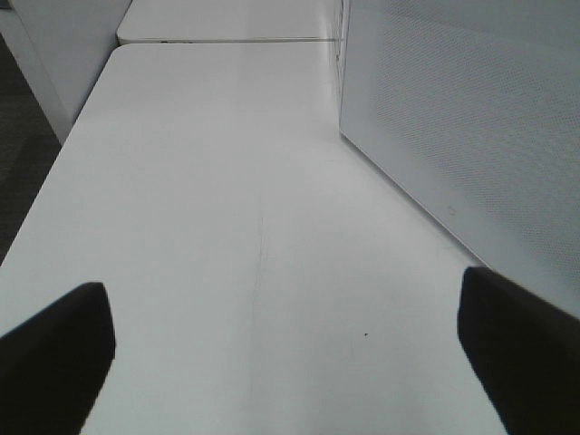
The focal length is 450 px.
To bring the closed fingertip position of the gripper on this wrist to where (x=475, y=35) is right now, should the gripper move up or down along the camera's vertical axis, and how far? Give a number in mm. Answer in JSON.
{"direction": "up", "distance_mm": 148}

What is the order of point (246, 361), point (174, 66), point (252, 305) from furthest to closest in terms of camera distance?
point (174, 66), point (252, 305), point (246, 361)

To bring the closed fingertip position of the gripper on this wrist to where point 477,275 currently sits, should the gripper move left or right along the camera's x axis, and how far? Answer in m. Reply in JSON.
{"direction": "right", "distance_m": 0.047}

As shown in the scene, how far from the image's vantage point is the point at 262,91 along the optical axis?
24.68 inches

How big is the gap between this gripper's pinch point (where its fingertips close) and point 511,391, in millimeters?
55

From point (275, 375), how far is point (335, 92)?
0.392 meters

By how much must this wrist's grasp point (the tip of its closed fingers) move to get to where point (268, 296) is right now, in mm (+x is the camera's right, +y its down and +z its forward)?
(-18, 60, 294)

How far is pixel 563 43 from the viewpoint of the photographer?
0.890ft

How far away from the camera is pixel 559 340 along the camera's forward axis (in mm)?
82

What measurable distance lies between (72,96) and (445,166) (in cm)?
47.4

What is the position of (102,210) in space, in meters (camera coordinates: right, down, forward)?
(-0.202, 0.014, 0.491)

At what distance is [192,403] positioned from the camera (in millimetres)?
355

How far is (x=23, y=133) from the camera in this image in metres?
1.703

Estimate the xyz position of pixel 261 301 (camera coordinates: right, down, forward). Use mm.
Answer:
(-25, 96, 412)

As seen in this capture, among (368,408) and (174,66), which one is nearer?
(368,408)

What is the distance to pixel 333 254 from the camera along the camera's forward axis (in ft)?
1.459

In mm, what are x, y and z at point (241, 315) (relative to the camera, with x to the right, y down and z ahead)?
(-42, 106, 403)

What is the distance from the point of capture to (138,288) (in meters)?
0.426

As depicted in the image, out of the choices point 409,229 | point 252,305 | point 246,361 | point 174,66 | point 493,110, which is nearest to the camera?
point 493,110

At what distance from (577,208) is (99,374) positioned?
31.2 cm

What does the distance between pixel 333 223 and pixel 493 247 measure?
0.499ft

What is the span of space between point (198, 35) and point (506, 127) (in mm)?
544

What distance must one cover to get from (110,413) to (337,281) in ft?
0.715

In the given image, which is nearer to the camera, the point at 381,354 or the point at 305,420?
the point at 305,420

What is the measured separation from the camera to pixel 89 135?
0.576m

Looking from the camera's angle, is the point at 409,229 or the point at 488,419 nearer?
the point at 488,419

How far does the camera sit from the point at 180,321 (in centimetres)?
40.2
